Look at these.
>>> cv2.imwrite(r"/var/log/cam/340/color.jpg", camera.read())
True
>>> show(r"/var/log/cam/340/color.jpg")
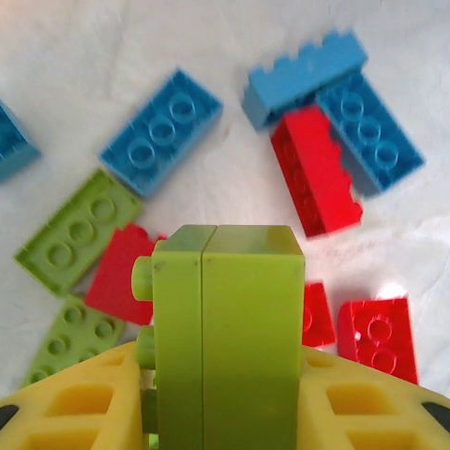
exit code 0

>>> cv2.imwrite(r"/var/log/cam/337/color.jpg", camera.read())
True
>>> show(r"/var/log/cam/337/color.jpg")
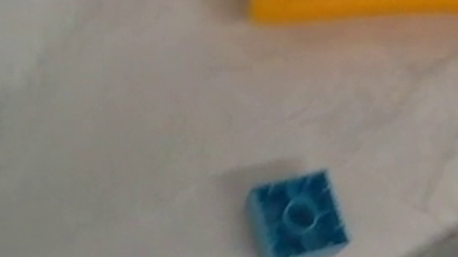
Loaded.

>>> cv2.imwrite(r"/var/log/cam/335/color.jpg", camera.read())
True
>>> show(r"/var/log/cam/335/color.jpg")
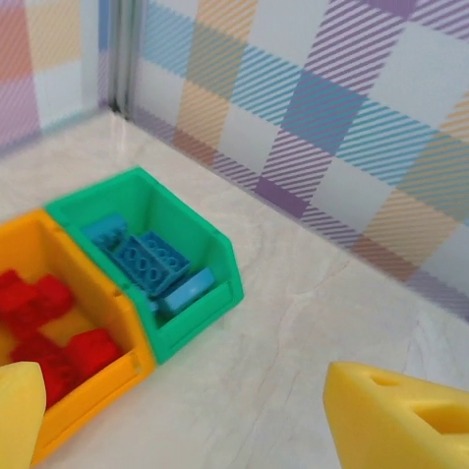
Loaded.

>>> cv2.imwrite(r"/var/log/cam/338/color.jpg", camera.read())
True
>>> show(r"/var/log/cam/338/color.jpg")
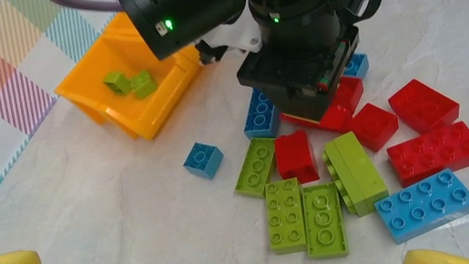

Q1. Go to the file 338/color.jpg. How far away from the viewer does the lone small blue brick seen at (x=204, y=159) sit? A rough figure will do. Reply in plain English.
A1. The lone small blue brick seen at (x=204, y=159) sits 395 millimeters from the camera.

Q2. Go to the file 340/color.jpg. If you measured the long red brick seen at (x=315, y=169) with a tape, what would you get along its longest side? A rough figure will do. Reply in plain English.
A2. The length of the long red brick seen at (x=315, y=169) is about 63 millimeters.

